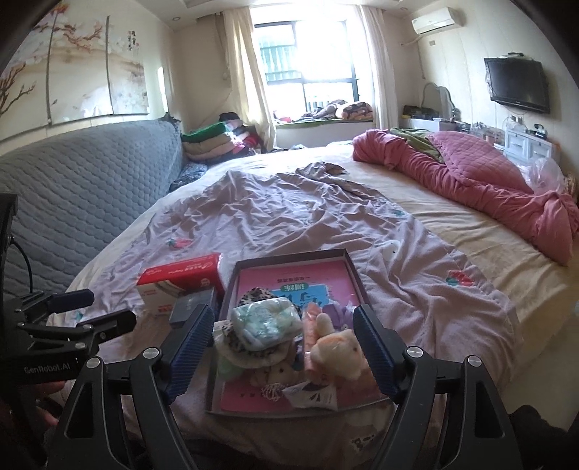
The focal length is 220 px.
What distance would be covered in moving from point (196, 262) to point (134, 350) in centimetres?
21.3

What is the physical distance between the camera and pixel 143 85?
1.310m

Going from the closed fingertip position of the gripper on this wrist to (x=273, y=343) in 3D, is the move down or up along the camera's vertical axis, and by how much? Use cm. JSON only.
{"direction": "down", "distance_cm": 7.0}

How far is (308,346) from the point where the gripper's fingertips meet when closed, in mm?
117

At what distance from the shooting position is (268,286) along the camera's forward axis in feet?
1.370

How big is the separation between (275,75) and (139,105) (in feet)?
8.112

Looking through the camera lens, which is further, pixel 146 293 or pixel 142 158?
pixel 142 158

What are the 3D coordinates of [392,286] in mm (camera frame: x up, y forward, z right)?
(-67, 354, 186)

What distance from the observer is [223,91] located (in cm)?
228.6

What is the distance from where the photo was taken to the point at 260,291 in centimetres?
30.6

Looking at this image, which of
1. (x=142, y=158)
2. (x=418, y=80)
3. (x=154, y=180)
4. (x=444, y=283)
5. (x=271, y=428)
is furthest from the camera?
(x=418, y=80)

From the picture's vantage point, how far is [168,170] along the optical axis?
1402 mm

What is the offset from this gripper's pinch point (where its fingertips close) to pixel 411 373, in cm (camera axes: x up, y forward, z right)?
(-1.0, -6.6, 4.6)

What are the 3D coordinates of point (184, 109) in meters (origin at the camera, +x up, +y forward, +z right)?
(1.792, 2.275, -1.314)

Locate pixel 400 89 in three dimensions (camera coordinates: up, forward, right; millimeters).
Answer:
(2316, 2349, 1682)

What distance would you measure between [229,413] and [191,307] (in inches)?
6.81

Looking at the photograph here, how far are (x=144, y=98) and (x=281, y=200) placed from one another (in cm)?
181.5

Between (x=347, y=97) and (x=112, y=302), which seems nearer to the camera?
(x=112, y=302)

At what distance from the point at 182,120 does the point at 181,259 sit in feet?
8.282

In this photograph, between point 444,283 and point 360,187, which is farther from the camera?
point 360,187

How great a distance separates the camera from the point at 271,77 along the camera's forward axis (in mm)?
2879

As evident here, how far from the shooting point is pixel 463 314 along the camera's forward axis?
0.270 metres

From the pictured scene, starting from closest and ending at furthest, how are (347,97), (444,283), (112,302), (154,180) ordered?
(444,283), (112,302), (154,180), (347,97)

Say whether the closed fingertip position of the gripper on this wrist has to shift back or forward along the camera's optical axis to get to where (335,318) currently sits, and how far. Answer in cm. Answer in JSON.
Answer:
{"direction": "forward", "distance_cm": 11.5}

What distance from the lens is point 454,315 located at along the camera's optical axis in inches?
10.95

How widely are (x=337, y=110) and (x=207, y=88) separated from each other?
1852 millimetres

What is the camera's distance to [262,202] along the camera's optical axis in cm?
79.8
